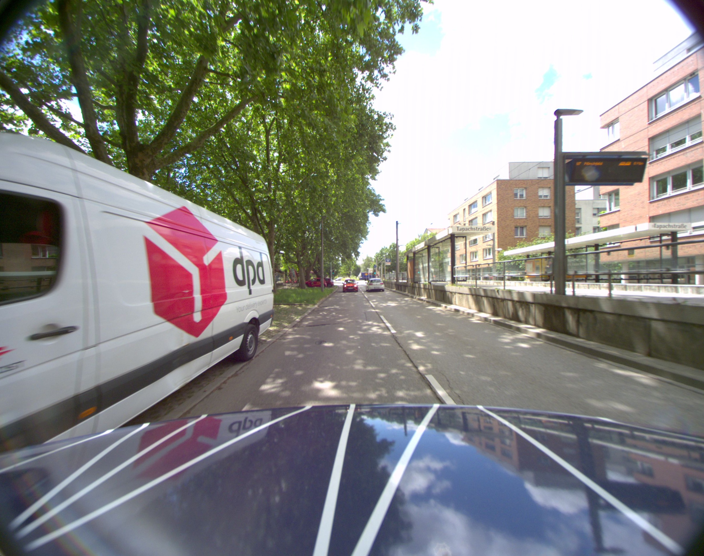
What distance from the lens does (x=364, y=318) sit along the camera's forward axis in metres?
10.1

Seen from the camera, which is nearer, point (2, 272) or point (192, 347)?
point (2, 272)

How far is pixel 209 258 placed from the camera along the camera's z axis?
3.48m

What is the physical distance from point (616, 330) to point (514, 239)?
120ft

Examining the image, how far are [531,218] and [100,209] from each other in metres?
43.9

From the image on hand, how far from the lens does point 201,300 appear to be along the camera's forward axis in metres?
3.23

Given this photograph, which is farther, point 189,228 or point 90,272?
point 189,228

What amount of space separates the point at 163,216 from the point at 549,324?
24.8 ft

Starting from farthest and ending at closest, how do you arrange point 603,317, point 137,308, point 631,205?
point 631,205 > point 603,317 > point 137,308

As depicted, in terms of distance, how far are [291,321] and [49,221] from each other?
8266mm

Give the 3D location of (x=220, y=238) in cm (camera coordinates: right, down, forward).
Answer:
(-211, -67, 393)

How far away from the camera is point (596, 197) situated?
122ft

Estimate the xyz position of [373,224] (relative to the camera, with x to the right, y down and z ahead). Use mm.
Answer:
(4122, -11873, 52084)

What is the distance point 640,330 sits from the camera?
394 cm

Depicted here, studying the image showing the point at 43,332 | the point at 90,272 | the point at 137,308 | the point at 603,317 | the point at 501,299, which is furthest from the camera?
the point at 501,299

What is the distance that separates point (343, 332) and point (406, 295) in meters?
12.6

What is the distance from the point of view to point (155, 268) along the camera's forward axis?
8.26ft

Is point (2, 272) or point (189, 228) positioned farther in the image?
point (189, 228)

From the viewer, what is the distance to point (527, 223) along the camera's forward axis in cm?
3521

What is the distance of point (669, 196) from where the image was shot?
16.4 metres

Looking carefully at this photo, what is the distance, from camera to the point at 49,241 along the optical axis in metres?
1.65

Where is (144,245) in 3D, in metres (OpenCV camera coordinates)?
(-2.06, -0.35, 2.44)

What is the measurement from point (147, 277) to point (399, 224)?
995 inches
